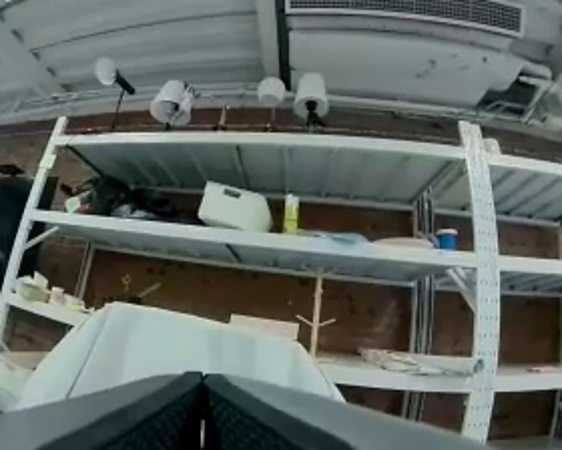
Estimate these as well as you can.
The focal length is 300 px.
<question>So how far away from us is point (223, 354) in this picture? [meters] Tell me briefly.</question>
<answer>0.32m or so.</answer>
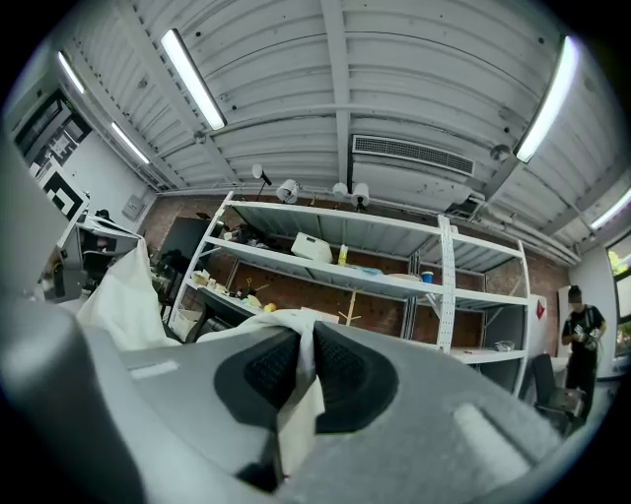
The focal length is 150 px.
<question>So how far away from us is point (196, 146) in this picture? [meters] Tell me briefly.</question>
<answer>1.86m or so.</answer>
